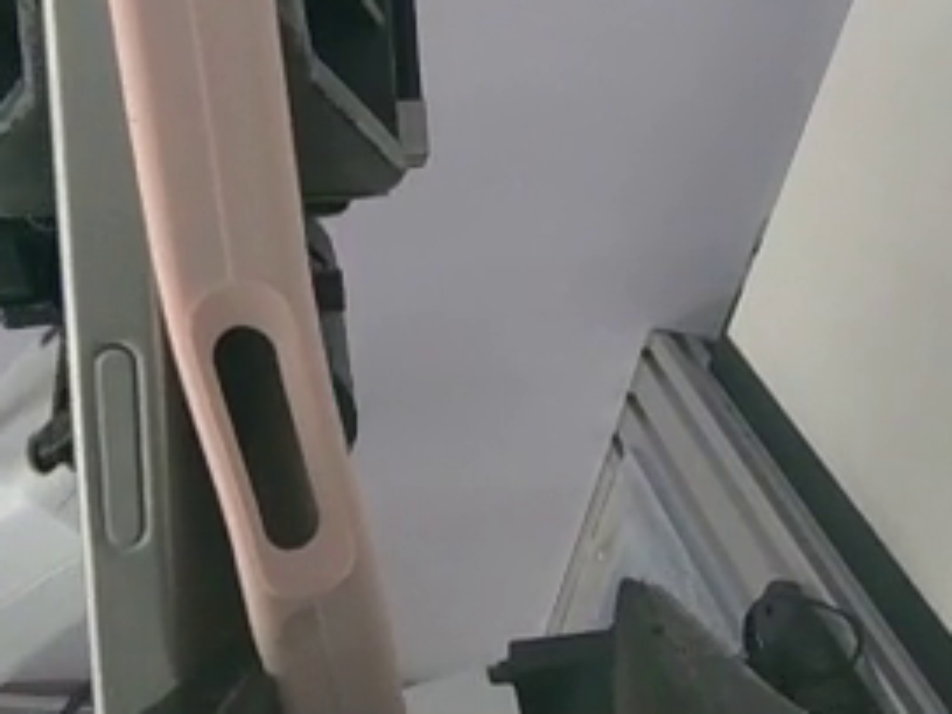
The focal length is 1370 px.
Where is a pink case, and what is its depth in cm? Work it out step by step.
Location: (211, 117)
Opposite edges: (150, 254), (302, 230)
Span in the image = √((302 - 150)² + (254 - 230)²) = 154 px
Actual span ≈ 1.2 cm
Depth = focal length × actual span / span in the image = 1370 × 1.2 / 154 = 10.7 cm
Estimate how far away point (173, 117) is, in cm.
10.9
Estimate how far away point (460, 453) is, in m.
0.804
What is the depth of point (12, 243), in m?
0.289
